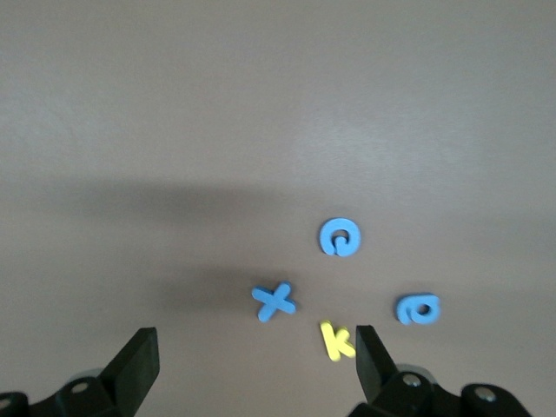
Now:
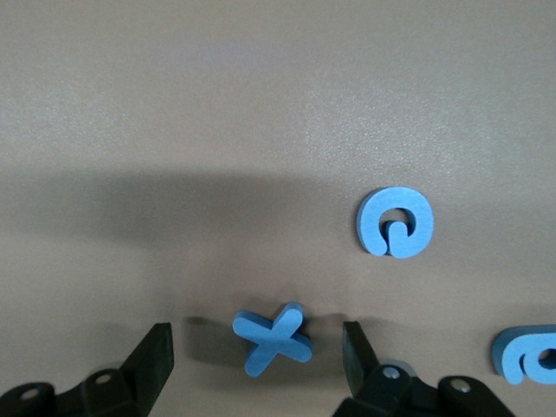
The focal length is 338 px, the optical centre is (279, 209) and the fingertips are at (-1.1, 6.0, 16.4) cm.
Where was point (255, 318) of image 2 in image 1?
[264, 289]
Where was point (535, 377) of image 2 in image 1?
[416, 320]
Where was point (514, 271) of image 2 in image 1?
[405, 263]
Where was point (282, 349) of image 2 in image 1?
[279, 306]
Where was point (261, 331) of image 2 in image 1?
[268, 296]
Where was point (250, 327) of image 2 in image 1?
[261, 294]
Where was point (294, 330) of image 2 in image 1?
[285, 295]
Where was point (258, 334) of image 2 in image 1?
[266, 298]
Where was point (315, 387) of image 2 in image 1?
[297, 326]
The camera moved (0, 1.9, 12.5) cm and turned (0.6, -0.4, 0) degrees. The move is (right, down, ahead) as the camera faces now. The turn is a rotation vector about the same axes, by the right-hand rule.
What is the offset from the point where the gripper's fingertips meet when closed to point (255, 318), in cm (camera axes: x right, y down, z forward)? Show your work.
Same point in image 1: (264, 289)
Lens distortion: small, but there's too little parallax to triangulate reliably
Depth ~ 15.0 cm
Right of the camera = (x - centre x) * depth / focal length = (255 - 279) * 15.0 / 338 = -1.1 cm
Down from the camera = (y - centre y) * depth / focal length = (318 - 209) * 15.0 / 338 = 4.8 cm
Offset = (right, down, depth) - fingertips = (-1.1, 4.8, 15.0) - (-1.1, 6.0, 16.4) = (0.0, -1.2, -1.4) cm
Is that point where the fingertips would close? maybe
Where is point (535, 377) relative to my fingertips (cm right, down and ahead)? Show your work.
Same point in image 1: (416, 320)
Lens distortion: small
Without the rotation = (416, 320) rotated by (-0.6, 0.4, 0) degrees = (419, 324)
Shift in x = 419 - 535 = -116 px
Pixels from centre = 419 - 279 = 140 px
Depth = (focal length * move right - pixels from centre * move ahead) / shift = (338 * 0 - 140 * 12.5) / (-116) = (0 - 1750) / (-116) = -1750 / (-116) = 15.1 cm
Right of the camera ~ 11.6 cm
Down from the camera ~ 7.6 cm
Offset = (right, down, depth) - fingertips = (11.6, 7.6, 15.1) - (-1.1, 6.0, 16.4) = (12.7, 1.6, -1.3) cm
Is that point where the fingertips would close? no
